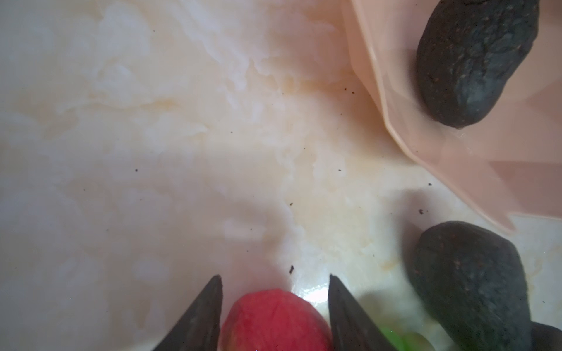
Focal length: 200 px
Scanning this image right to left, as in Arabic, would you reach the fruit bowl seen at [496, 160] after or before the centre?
Before.
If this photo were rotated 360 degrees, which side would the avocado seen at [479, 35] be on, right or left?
Right.
